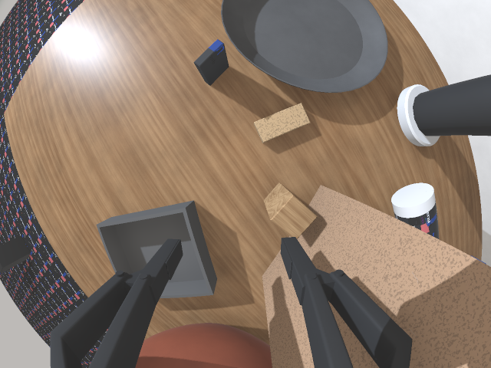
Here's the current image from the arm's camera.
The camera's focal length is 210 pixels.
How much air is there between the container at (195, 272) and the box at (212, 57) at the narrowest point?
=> Around 13.5 cm.
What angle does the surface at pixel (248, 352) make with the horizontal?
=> Around 74°.
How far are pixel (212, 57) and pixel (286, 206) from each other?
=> Around 15.0 cm.
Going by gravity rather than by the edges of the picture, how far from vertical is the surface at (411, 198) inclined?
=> Around 0°.
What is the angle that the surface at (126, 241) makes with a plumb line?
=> Around 90°.
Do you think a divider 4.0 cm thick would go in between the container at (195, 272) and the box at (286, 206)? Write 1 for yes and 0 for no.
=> 1
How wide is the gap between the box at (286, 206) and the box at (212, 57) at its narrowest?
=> Around 13.8 cm.
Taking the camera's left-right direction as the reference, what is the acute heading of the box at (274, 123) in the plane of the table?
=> Around 24°.
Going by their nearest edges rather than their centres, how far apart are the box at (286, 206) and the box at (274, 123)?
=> Around 4.8 cm.
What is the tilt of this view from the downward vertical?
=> Around 8°.
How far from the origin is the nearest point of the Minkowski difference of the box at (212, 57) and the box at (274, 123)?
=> Around 6.8 cm.
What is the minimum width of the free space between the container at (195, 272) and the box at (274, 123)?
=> Around 10.3 cm.
